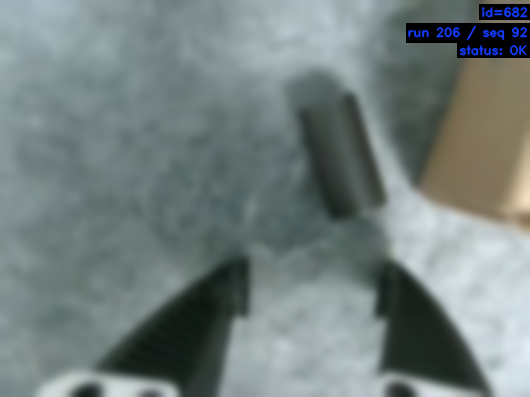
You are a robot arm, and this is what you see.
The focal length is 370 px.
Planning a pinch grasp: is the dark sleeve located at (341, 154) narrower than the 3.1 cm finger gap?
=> yes
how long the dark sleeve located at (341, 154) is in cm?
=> 3.3 cm
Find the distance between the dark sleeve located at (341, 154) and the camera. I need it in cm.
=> 10.7 cm
